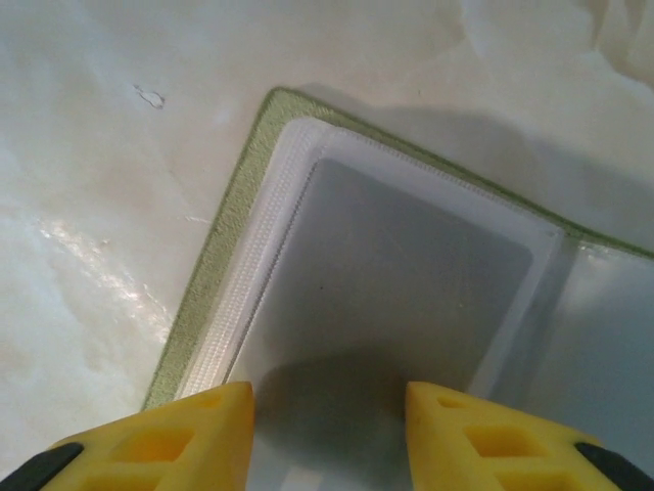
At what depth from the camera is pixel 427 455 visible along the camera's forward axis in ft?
0.246

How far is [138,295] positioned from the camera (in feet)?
0.326

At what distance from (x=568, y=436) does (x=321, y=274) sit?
0.060m

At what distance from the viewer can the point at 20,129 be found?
9.3 centimetres

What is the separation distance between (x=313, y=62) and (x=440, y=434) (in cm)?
8.4

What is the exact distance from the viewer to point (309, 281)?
10.1 cm

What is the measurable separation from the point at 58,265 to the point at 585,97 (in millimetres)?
138

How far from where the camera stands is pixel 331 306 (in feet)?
0.333

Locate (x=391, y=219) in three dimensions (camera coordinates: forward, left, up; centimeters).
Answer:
(10.1, -1.6, 0.8)

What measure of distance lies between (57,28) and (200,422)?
93 millimetres

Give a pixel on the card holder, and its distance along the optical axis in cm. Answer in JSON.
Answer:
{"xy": [204, 297], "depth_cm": 10.0}

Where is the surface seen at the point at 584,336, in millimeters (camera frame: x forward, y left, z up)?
(107, -69, -23)

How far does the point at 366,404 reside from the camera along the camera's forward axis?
0.104 metres

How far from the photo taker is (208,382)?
4.04 inches

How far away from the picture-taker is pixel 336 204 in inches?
3.93
